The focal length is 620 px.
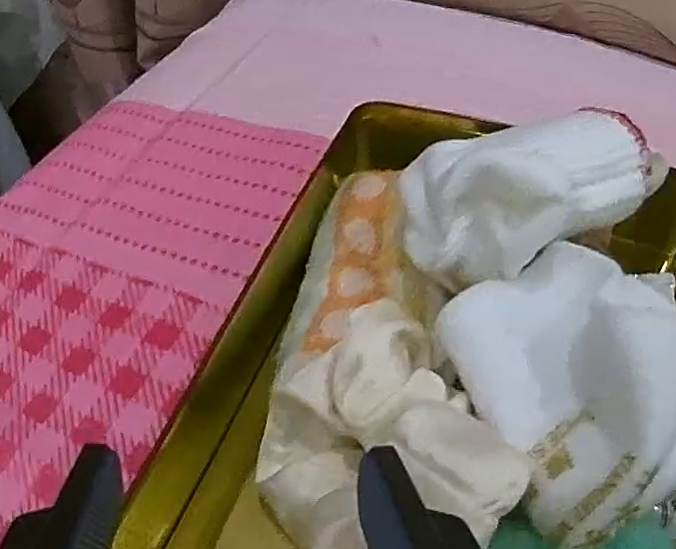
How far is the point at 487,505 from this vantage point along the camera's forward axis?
124 mm

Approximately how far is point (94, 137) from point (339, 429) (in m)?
0.268

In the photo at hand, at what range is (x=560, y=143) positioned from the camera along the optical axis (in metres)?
0.176

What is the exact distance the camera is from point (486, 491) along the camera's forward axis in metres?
0.125

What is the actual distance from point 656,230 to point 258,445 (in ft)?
0.700

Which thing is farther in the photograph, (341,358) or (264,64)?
(264,64)

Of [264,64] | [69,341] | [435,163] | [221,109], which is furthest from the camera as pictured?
[264,64]

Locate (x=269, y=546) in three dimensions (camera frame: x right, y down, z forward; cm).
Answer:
(-2.0, 8.8, 18.4)

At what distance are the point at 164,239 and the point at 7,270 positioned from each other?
0.269 feet

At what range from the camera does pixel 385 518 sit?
99 mm

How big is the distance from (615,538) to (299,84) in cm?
32.9

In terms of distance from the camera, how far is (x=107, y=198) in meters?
0.307

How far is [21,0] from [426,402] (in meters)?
0.737

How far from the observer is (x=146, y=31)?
0.496 meters

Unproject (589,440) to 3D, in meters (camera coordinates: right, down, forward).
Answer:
(0.062, 0.039, 0.137)

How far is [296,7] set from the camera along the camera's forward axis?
1.571 ft

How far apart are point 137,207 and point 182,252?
45 mm

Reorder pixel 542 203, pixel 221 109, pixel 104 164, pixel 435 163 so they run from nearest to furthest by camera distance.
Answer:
pixel 542 203
pixel 435 163
pixel 104 164
pixel 221 109

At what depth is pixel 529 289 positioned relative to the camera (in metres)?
0.166

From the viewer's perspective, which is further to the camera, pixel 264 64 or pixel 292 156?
pixel 264 64

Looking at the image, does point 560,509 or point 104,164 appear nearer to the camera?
point 560,509

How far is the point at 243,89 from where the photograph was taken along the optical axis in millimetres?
385

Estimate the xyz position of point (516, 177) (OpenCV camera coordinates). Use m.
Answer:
(0.050, -0.027, 0.165)
